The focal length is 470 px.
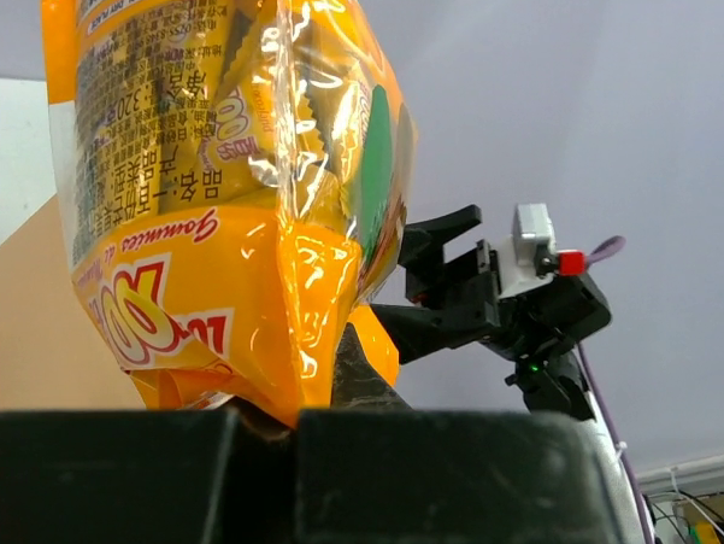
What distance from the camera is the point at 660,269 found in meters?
0.720

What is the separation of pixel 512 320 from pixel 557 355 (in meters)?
0.059

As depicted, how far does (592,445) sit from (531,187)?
750 millimetres

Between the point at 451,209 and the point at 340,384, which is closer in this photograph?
the point at 340,384

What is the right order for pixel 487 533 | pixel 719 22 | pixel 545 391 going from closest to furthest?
1. pixel 487 533
2. pixel 545 391
3. pixel 719 22

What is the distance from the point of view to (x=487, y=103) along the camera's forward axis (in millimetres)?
715

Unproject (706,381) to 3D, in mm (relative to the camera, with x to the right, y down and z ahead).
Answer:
(578, 184, 799)

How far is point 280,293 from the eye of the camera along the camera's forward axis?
0.273 ft

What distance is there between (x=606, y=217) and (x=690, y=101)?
0.176 meters

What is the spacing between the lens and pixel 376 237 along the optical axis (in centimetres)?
11.6

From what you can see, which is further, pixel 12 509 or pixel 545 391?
pixel 545 391

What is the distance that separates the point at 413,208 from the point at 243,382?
0.745 meters

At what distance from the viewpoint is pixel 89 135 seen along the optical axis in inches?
4.11

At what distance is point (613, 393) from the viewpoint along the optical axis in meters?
0.849

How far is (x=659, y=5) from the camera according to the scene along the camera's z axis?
606 millimetres

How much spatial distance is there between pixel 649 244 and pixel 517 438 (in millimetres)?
794

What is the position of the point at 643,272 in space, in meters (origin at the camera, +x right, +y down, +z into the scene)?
(0.430, 0.000, 0.728)

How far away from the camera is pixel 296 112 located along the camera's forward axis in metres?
0.097

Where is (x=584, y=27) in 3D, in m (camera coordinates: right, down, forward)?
(0.299, -0.329, 0.642)

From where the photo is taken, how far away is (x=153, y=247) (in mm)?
91

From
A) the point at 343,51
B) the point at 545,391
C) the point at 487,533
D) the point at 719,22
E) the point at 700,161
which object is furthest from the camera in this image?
the point at 700,161

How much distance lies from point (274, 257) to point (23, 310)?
369 mm

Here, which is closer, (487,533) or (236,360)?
(487,533)
